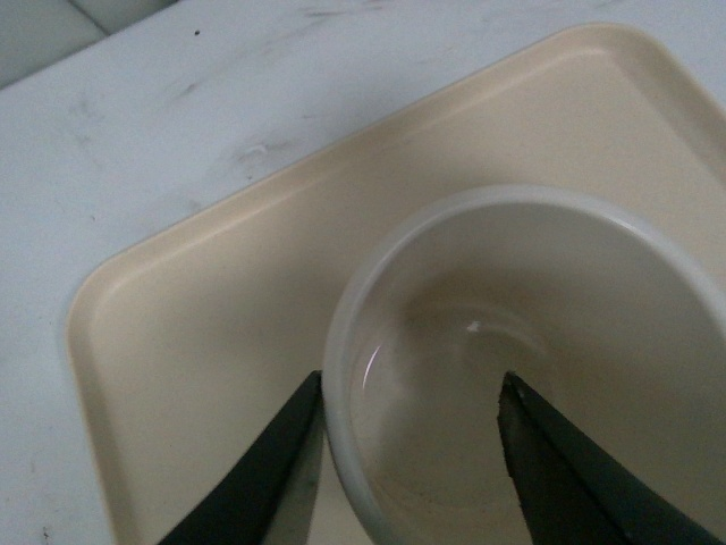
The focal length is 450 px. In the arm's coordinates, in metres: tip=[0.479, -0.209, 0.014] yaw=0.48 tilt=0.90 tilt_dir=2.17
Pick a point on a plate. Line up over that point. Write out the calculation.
Plate: at (203, 342)
Where the gripper would land: (411, 405)
Offset right in the image ≈ -0.090 m
Offset up in the image ≈ 0.028 m
Image right, in the arm's axes = (cos(yaw), sin(yaw)) = (cos(0.48), sin(0.48)) = (0.887, 0.462)
Image up, in the arm's axes = (-sin(yaw), cos(yaw)) = (-0.462, 0.887)
Move = offset right × image right + offset up × image up = -0.090 × (0.887, 0.462) + 0.028 × (-0.462, 0.887) = (-0.093, -0.017) m
Target = tip + move = (0.479, -0.209) + (-0.093, -0.017) = (0.386, -0.226) m
Distance to move = √((-0.093)² + (-0.017)²) = 0.095 m
Lined up before the move (within 0.02 m)? 0.095 ≥ 0.02, so no
